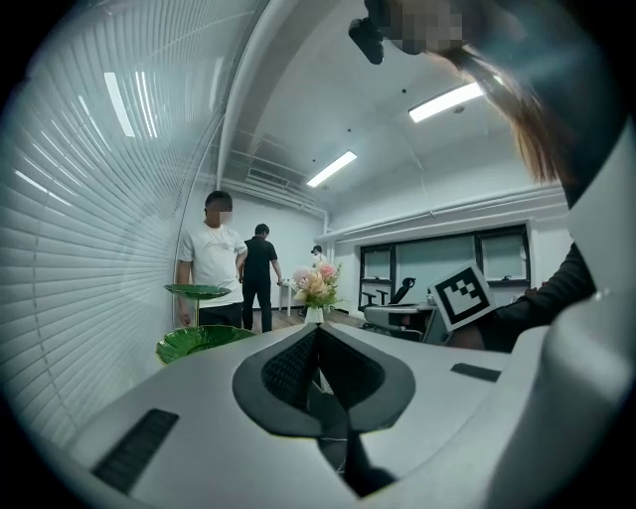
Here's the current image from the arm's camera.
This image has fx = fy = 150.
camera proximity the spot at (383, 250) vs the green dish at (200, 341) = the green dish at (200, 341)
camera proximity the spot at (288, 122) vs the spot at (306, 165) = the spot at (288, 122)
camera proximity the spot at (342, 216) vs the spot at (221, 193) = the spot at (221, 193)
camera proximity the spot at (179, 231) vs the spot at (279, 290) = the spot at (179, 231)
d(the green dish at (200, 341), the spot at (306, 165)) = 3.59m
